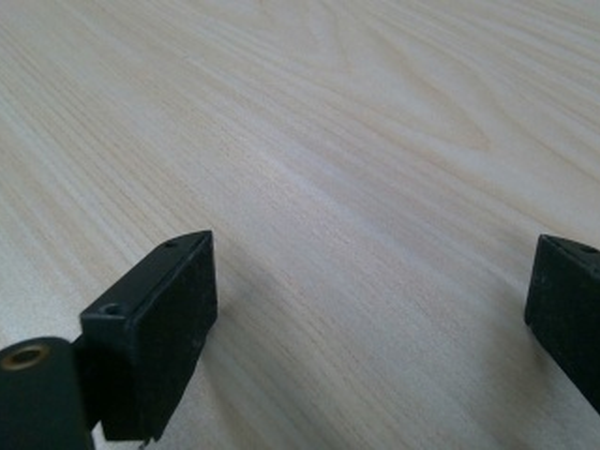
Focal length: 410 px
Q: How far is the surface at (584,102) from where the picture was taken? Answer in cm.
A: About 13.2 cm.
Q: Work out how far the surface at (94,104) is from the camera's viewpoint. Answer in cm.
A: I'd estimate 14.4 cm.
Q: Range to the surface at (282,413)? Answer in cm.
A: 9.2 cm, roughly.
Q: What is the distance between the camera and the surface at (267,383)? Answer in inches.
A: I'd estimate 3.8 in.
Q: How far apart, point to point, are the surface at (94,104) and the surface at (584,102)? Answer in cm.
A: Approximately 16.8 cm.
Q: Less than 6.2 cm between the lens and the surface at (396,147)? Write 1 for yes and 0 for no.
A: 0
